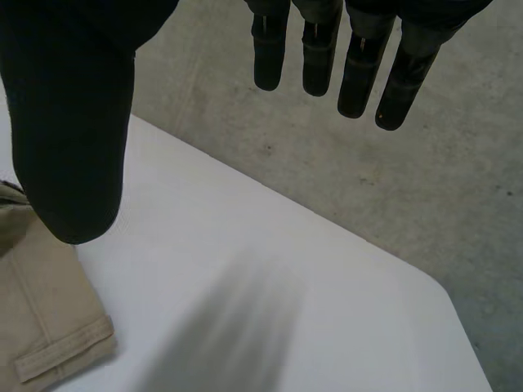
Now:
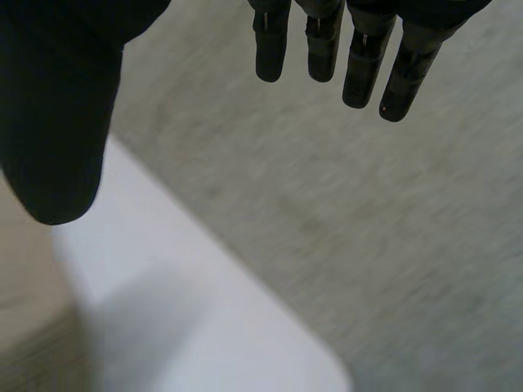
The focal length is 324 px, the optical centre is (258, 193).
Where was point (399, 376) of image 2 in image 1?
[499, 281]
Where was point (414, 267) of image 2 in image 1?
[489, 167]
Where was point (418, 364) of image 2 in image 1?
[518, 264]
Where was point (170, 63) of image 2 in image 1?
[193, 44]
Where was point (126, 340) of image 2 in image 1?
[230, 284]
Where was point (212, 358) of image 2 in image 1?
[307, 289]
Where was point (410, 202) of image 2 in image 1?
[467, 101]
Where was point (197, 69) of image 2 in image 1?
[219, 41]
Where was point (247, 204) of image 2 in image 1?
[301, 153]
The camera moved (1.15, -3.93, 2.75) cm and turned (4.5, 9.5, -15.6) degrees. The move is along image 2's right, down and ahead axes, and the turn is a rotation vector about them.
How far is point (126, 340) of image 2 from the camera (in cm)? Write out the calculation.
In image 1: (230, 284)
Lens distortion: small
Without the rotation = (230, 284) rotated by (-4.5, -9.5, 15.6) degrees = (145, 296)
Disparity in y = 296 - 340 = -44 px
Pixels from centre = 296 - 193 = 103 px
Depth = (focal length × move down - pixels from centre × move ahead) / disparity = (324 × (-3.93) - 103 × 2.75) / (-44) = (-1273.32 - 283.25) / (-44) = -1556.57 / (-44) = 35.4 cm
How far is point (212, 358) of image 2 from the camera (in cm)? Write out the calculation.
In image 1: (307, 289)
Lens distortion: small
Without the rotation = (307, 289) rotated by (-4.5, -9.5, 15.6) degrees = (222, 319)
Disparity in y = 319 - 358 = -39 px
Pixels from centre = 319 - 193 = 126 px
Depth = (focal length × move down - pixels from centre × move ahead) / disparity = (324 × (-3.93) - 126 × 2.75) / (-39) = (-1273.32 - 346.5) / (-39) = -1619.82 / (-39) = 41.5 cm
